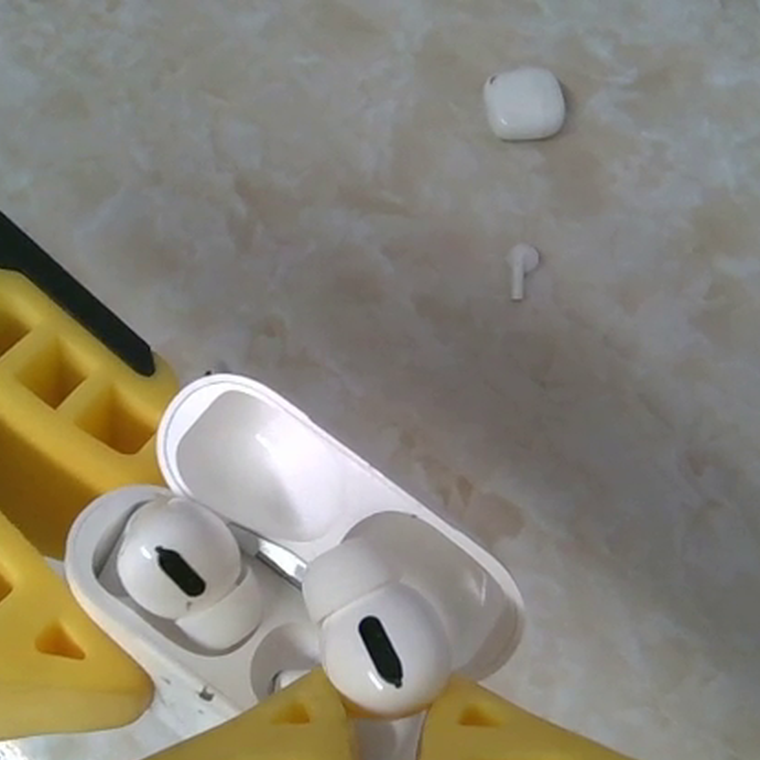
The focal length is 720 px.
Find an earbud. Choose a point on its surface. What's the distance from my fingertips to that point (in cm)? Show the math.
Where the fingertips would meet: at (389, 719), depth ≈ 9.3 cm
Earbud: at (178, 566), depth ≈ 9.2 cm
Ahead = object depth − fingertip depth = 9.2 − 9.3 = -0.1 cm
Right of the fingertips ≈ -2.7 cm
Down from the fingertips ≈ -2.0 cm
Total distance = √(ahead² + right² + down²) = √((-0.1)² + (-2.7)² + (-2.0)²) = 3.4 cm
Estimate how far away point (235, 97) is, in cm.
43.8
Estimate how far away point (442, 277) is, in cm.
39.4
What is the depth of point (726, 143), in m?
0.43
